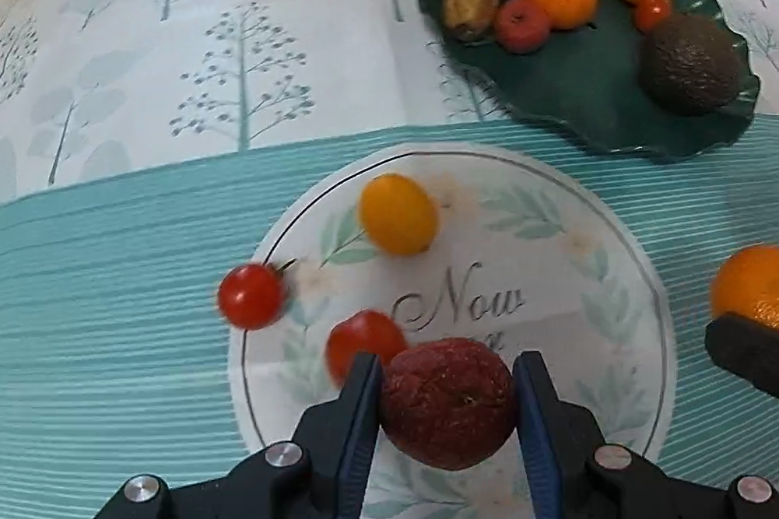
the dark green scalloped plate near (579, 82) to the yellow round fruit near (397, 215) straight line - 15 centimetres
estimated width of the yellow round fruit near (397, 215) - 3 centimetres
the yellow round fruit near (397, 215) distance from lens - 20 centimetres
